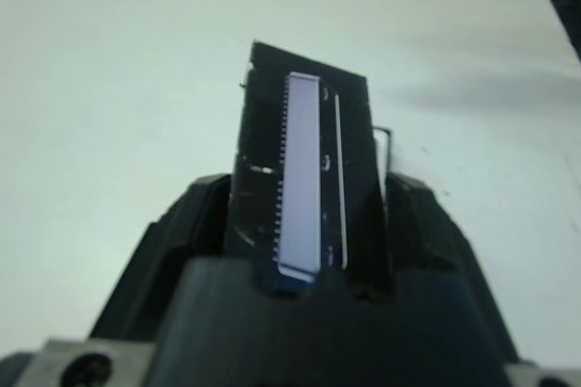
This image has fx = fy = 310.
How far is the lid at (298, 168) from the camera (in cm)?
10.8
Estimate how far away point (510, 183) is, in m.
0.240
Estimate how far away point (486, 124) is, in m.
0.278
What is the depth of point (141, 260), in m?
0.071
